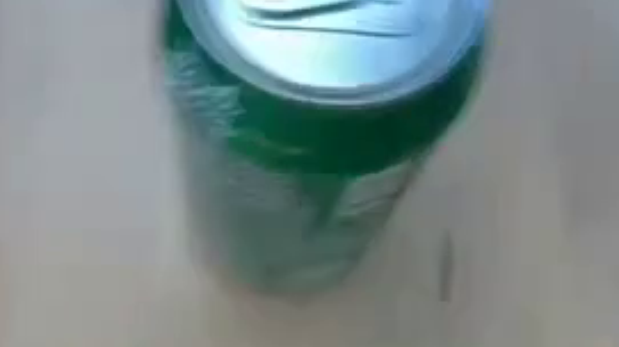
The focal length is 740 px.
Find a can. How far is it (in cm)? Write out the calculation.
Pixel: (327, 3)
Edge pixels: (167, 77), (473, 77)
Span in pixels = 473 - 167 = 306 px
Real span: about 5.8 cm
Depth = focal length * real span / span in pixels = 740 * 5.8 / 306 = 14.0 cm
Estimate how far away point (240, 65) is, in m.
0.13
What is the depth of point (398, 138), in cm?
13.7
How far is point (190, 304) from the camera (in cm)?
24.2
